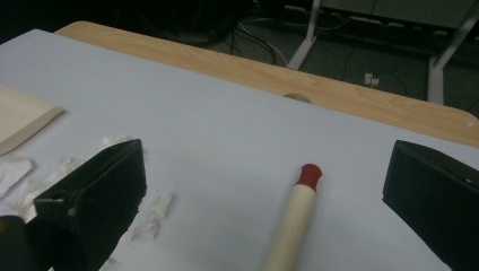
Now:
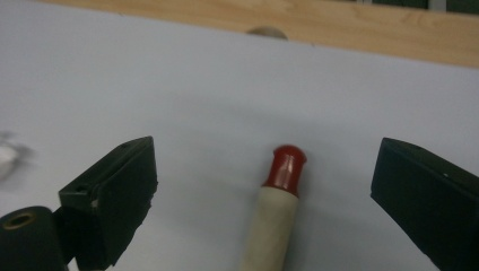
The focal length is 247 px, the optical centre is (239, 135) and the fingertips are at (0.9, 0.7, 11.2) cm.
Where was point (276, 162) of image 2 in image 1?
[304, 172]
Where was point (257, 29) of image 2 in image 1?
[290, 94]
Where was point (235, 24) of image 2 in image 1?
[276, 89]
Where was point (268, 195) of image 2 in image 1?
[298, 189]
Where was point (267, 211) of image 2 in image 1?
[295, 200]
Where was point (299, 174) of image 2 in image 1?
[317, 184]
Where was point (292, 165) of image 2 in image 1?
[313, 176]
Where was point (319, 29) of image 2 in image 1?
[333, 100]
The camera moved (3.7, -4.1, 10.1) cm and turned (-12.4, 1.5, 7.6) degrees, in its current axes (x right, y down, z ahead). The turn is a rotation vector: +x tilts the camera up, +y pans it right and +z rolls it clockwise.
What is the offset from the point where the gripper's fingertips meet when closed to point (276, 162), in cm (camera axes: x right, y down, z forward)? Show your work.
In image 1: (304, 172)
Lens distortion: small
Corrected for the turn = (304, 172) rotated by (12.4, -1.5, -7.6) degrees = (298, 110)
Disparity in y = 110 - 162 = -52 px
Pixels from centre = 110 - 135 = -25 px
Depth = (focal length × move down - pixels from centre × move ahead) / disparity = (247 × (-4.1) - (-25) × 10.1) / (-52) = (-1012.7 - (-252.5)) / (-52) = -760.2 / (-52) = 14.6 cm
Right of the camera = (x - centre x) × depth / focal length = (276 - 239) × 14.6 / 247 = 2.2 cm
Down from the camera = (y - centre y) × depth / focal length = (162 - 135) × 14.6 / 247 = 1.6 cm
From the fingertips = (right, down, depth) - fingertips = (2.2, 1.6, 14.6) - (0.9, 0.7, 11.2) = (1.3, 0.9, 3.4) cm
Between the fingers? no
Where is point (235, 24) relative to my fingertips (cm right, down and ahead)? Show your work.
In image 1: (276, 89)
Lens distortion: small
Corrected for the turn = (276, 89) rotated by (12.4, -1.5, -7.6) degrees = (261, 26)
Disparity in x = 261 - 235 = 26 px
Pixels from centre = 261 - 239 = 22 px
Depth = (focal length × move right - pixels from centre × move ahead) / disparity = (247 × 3.7 - 22 × 10.1) / 26 = (913.9 - 222.2) / 26 = 691.7 / 26 = 26.6 cm
Right of the camera = (x - centre x) × depth / focal length = (235 - 239) × 26.6 / 247 = -0.4 cm
Down from the camera = (y - centre y) × depth / focal length = (24 - 135) × 26.6 / 247 = -12.0 cm
From the fingertips = (right, down, depth) - fingertips = (-0.4, -12.0, 26.6) - (0.9, 0.7, 11.2) = (-1.3, -12.7, 15.4) cm
Between the fingers? no
